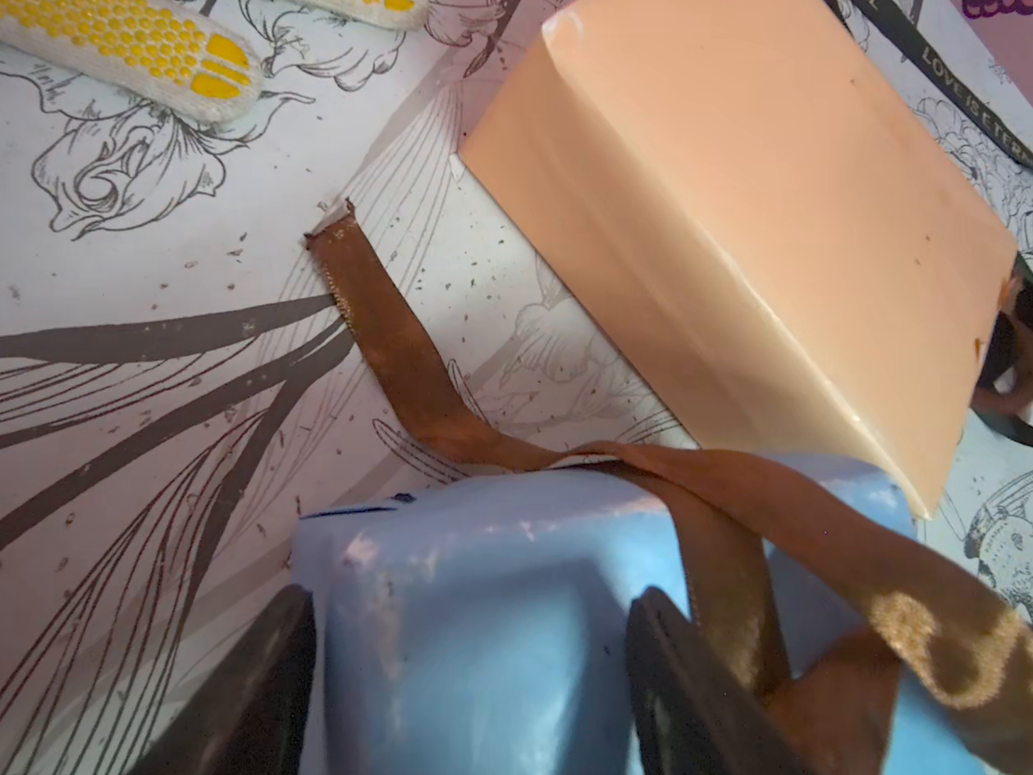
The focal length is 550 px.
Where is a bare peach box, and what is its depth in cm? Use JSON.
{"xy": [699, 149], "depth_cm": 15.7}
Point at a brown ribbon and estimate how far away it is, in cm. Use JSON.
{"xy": [1005, 676], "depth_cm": 9.2}
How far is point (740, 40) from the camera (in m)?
0.178
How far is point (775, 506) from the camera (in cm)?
10.6
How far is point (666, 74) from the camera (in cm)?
16.0
